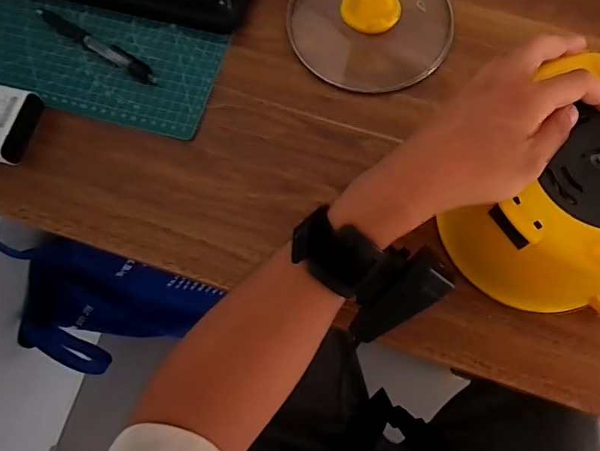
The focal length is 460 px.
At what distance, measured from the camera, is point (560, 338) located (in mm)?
357

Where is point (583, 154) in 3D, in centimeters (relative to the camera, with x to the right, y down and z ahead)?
(18.2, -4.5, 28.1)

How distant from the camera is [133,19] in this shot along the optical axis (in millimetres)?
477

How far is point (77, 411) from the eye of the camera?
1.123 meters

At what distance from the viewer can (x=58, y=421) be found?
1081mm

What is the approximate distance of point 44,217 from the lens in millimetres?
421

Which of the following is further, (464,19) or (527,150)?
(464,19)

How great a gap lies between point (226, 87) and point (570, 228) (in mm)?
322

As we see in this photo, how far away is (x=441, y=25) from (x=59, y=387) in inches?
40.97

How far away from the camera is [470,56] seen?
0.432 metres

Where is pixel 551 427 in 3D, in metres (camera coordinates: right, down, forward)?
(0.268, 0.213, 0.469)

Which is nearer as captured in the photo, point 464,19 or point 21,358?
point 464,19

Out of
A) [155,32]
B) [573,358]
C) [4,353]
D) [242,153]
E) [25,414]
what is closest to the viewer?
[573,358]

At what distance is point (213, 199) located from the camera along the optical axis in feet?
1.358

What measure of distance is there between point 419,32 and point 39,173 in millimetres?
375

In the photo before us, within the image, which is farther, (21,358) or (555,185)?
(21,358)

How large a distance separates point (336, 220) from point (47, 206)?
0.937 feet

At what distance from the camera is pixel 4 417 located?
0.882m

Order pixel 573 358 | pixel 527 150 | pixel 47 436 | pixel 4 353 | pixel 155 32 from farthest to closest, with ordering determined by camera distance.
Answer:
pixel 47 436 > pixel 4 353 > pixel 155 32 > pixel 573 358 > pixel 527 150

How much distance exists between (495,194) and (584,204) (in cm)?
6.4

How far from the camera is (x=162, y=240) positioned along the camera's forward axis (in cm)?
41.0

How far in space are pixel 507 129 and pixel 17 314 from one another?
2.813 ft

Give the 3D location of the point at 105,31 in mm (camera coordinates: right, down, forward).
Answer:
(-186, -189, 472)
